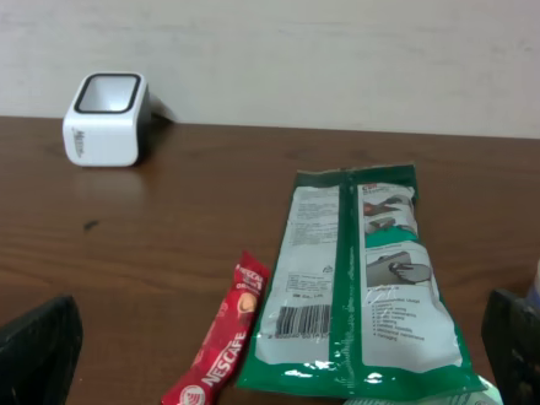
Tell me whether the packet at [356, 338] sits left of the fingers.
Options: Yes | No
No

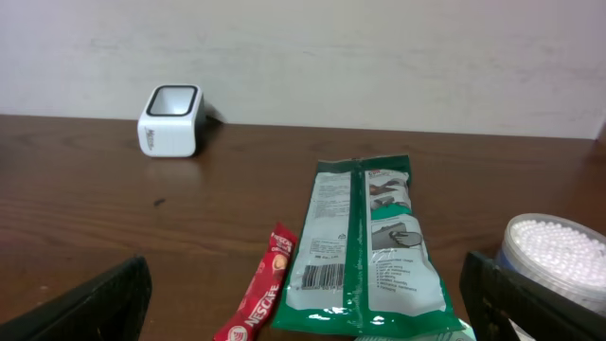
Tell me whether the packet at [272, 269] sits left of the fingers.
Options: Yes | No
Yes

